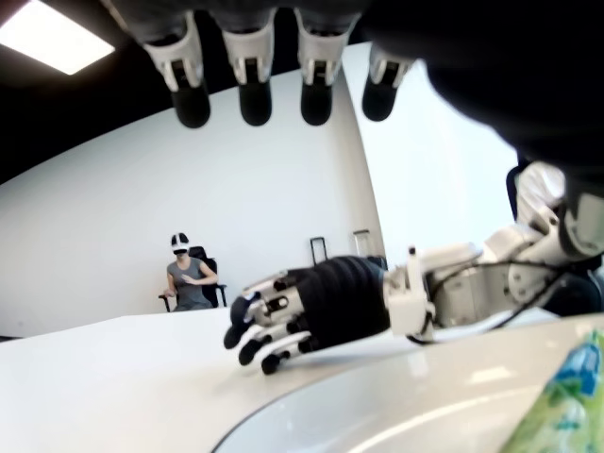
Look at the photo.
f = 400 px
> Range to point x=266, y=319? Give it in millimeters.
269 mm
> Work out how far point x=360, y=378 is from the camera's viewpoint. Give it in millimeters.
146 mm
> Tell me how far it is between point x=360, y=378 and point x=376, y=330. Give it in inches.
4.8 in
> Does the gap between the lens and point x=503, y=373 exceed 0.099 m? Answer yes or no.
yes
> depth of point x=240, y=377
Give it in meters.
0.277 m
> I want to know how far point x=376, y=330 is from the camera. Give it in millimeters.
264 mm
